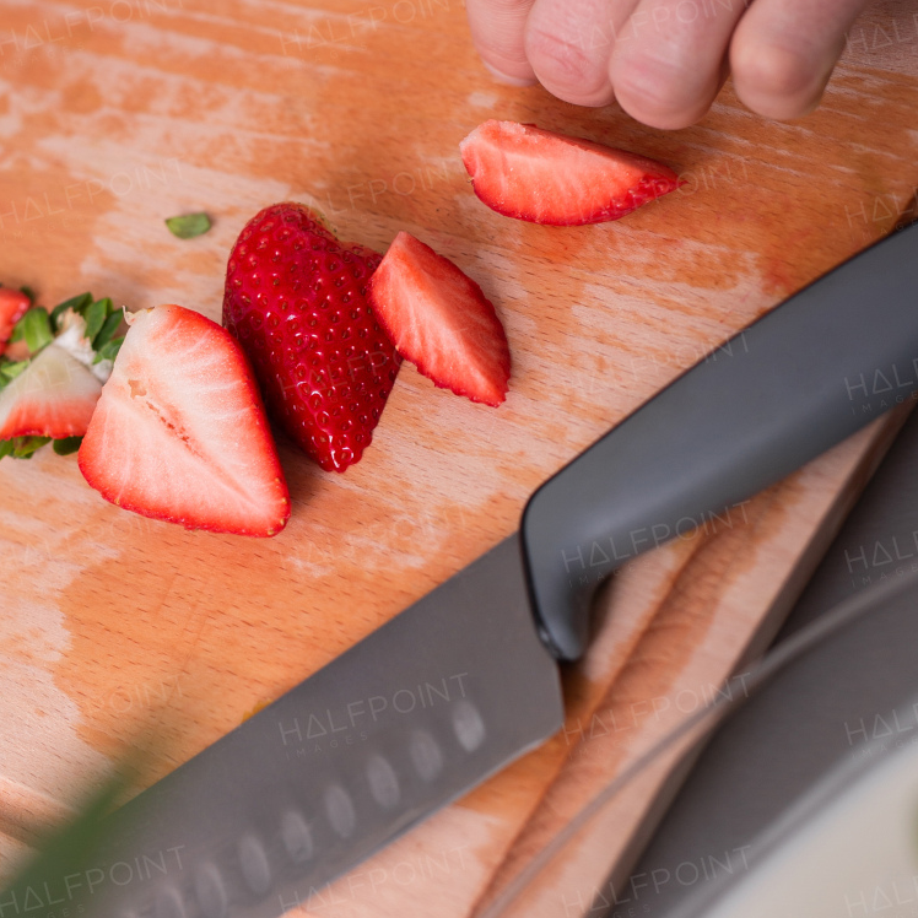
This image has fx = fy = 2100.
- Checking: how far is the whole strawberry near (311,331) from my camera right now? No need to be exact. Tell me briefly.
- From the viewpoint of this photo, the whole strawberry near (311,331) is 37 centimeters away.
